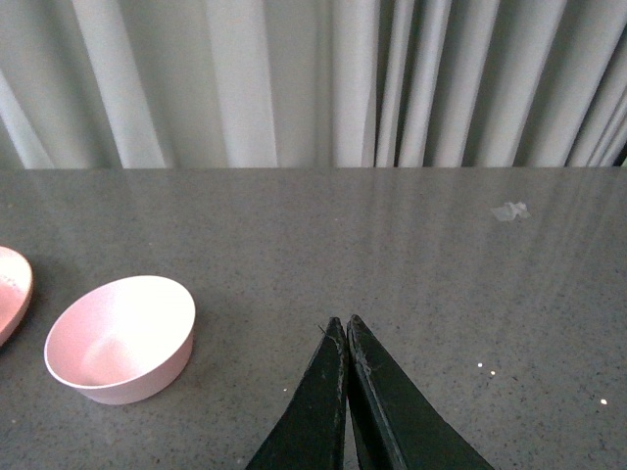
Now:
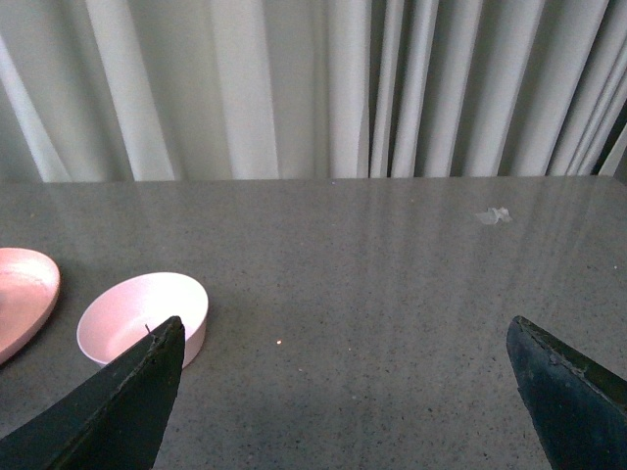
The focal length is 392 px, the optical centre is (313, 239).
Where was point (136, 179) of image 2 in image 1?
[124, 166]
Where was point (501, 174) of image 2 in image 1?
[517, 165]
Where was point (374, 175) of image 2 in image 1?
[380, 163]
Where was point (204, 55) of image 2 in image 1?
[196, 30]
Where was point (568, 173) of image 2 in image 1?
[590, 164]
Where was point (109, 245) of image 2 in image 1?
[91, 240]
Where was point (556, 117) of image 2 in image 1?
[581, 103]
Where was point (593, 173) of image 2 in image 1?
[616, 165]
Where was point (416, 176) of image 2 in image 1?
[426, 166]
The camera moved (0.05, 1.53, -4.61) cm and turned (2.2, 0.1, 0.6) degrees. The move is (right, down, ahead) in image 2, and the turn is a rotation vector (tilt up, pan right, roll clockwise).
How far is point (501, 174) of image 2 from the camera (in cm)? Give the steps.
Same point in image 1: (517, 165)
Lens distortion: small
Corrected for the turn = (517, 165) rotated by (-2.2, -0.1, -0.6) degrees = (514, 178)
Parallax in x = 514 - 501 = 13 px
Pixels from centre = 514 - 313 = 201 px
Depth = (focal length * move right - pixels from centre * move ahead) / parallax = (392 * 0.05 - 201 * (-4.61)) / 13 = (19.6 - (-926.61)) / 13 = 946.21 / 13 = 72.8 cm
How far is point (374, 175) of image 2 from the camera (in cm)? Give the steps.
Same point in image 1: (380, 163)
Lens distortion: small
Corrected for the turn = (380, 163) rotated by (-2.2, -0.1, -0.6) degrees = (378, 178)
Parallax in x = 378 - 374 = 4 px, too small to triangulate
Depth ~ 72.7 cm
